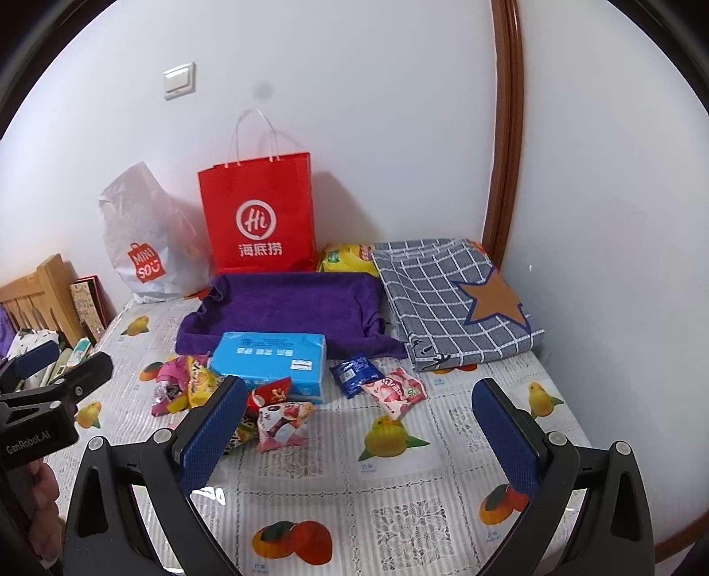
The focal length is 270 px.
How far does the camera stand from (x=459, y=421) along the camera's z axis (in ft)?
1.05

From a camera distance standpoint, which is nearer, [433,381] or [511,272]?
[433,381]

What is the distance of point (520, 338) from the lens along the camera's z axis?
0.41 metres

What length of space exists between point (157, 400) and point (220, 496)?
15.9 cm

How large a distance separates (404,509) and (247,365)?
10.04 inches

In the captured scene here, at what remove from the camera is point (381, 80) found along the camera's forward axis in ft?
1.51

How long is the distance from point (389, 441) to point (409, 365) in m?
0.14

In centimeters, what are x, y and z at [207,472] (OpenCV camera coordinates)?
(-5.0, 5.5, 6.5)

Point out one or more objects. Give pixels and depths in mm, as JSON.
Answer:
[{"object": "dark blue sachet", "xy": [355, 372], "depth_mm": 368}, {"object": "folded grey checked cloth", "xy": [448, 293], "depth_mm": 522}, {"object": "yellow bag", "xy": [346, 259], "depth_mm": 593}, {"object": "pink strawberry packet", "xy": [395, 390], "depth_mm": 341}]

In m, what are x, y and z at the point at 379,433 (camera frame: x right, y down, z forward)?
(0.023, 0.162, 0.309)

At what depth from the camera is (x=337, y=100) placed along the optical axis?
1.576ft

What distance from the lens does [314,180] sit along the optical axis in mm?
582

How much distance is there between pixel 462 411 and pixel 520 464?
0.978 ft

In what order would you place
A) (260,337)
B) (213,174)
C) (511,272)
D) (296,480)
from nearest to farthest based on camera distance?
(296,480)
(260,337)
(213,174)
(511,272)

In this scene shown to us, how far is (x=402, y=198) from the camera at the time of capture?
2.058 ft

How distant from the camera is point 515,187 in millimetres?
566

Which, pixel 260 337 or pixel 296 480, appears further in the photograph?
pixel 260 337

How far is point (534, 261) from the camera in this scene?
54.7cm
